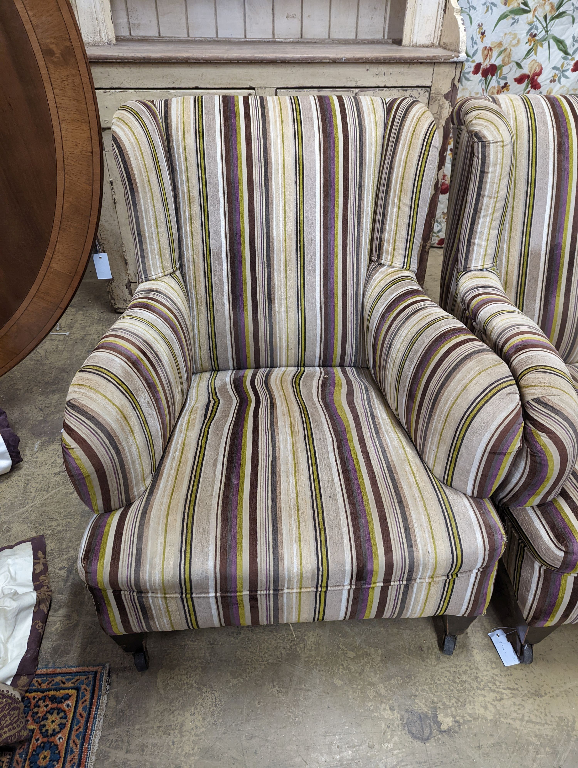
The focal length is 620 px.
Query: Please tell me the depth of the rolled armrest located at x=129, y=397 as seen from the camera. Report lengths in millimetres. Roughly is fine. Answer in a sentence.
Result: The camera sees the rolled armrest located at x=129, y=397 at a depth of 1067 millimetres.
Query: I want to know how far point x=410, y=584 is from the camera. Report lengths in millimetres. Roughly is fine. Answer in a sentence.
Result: Point x=410, y=584 has a depth from the camera of 1080 millimetres.
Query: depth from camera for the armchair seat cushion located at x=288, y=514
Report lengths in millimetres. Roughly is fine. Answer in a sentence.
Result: From the lens, the armchair seat cushion located at x=288, y=514 is about 1068 millimetres away.
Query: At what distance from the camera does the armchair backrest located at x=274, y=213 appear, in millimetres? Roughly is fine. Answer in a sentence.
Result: From where the picture was taken, the armchair backrest located at x=274, y=213 is about 1353 millimetres away.
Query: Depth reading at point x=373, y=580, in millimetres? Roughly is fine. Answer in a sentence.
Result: Point x=373, y=580 is at a depth of 1060 millimetres.
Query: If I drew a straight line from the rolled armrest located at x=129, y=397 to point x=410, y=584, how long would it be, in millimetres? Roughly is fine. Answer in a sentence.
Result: A straight line from the rolled armrest located at x=129, y=397 to point x=410, y=584 would be 589 millimetres long.
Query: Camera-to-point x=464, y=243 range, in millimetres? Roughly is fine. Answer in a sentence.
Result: The depth at point x=464, y=243 is 1400 millimetres.
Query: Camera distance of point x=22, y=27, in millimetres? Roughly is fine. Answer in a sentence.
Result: Point x=22, y=27 has a depth from the camera of 1318 millimetres.
